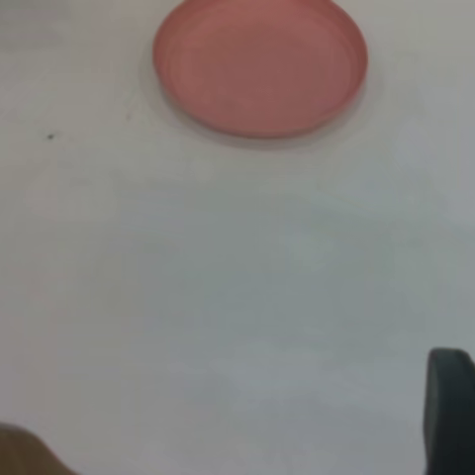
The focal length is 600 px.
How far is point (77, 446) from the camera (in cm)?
40.1
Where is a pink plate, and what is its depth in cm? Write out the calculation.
Position in the image: (256, 68)
Endpoints: (156, 68), (366, 68)
Size in the image = 366 - 156 = 210 px
True size ≈ 19.9 cm
Distance = focal length × true size / size in the image = 600 × 19.9 / 210 = 56.9 cm
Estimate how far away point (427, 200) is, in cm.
52.0
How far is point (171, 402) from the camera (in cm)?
41.9
